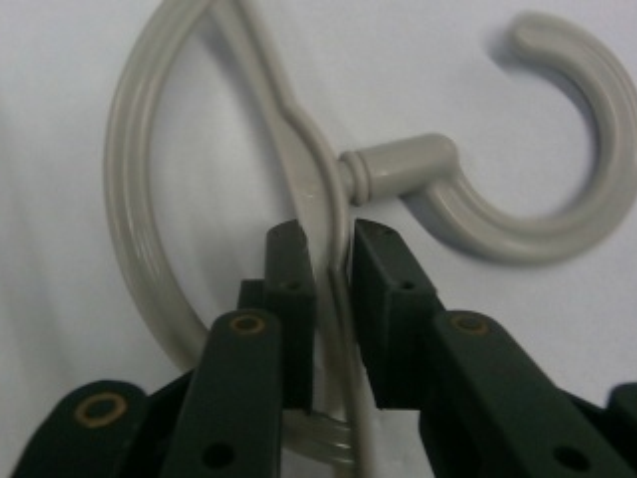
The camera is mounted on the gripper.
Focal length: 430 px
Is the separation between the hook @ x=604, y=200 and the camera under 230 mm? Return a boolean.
True
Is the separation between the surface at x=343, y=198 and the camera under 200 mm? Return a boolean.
True
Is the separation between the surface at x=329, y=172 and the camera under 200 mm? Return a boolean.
True
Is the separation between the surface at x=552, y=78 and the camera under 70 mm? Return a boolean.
False
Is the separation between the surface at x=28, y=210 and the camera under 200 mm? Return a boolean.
True
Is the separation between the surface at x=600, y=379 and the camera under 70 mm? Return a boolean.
False
